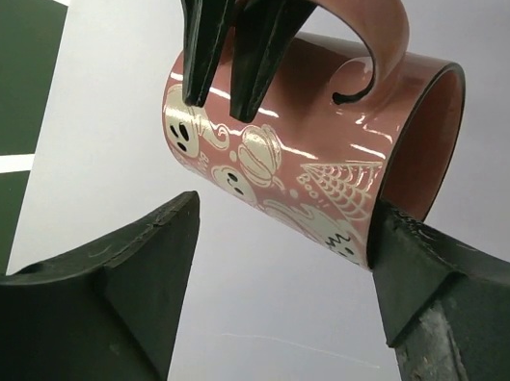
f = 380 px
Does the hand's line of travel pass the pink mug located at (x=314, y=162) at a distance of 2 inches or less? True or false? true
